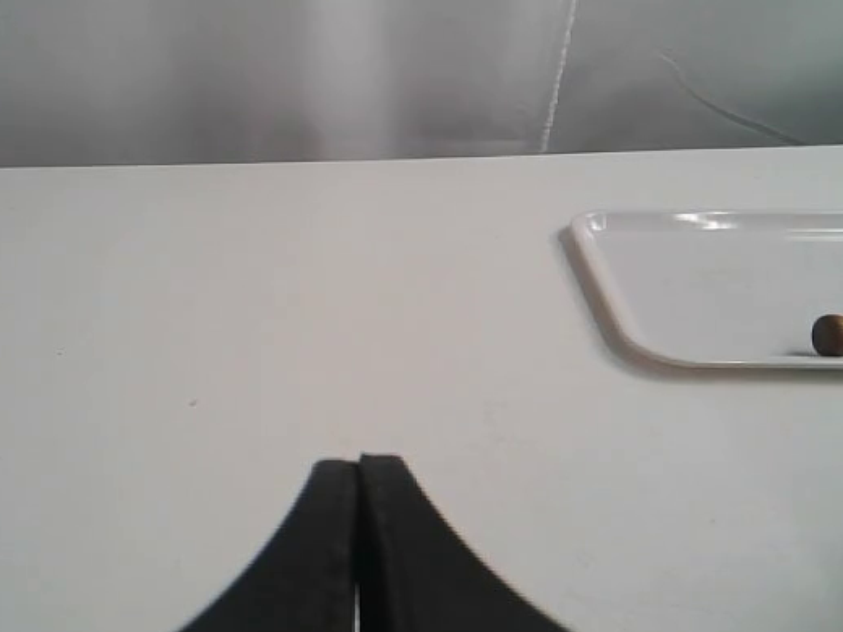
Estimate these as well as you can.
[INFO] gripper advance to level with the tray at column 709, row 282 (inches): 14.6
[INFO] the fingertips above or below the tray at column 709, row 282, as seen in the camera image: below
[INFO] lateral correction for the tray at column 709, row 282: right
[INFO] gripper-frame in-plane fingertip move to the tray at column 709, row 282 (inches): right: 8.6, down: 2.8
